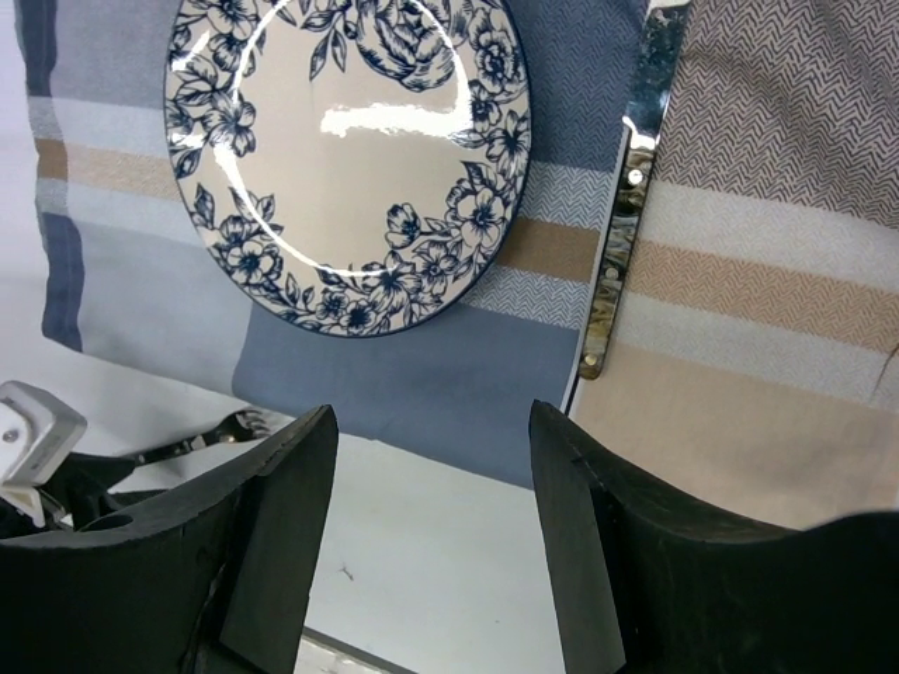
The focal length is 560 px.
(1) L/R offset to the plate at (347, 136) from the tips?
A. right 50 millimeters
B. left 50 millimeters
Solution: B
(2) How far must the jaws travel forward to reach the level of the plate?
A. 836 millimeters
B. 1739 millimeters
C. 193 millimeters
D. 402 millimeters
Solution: C
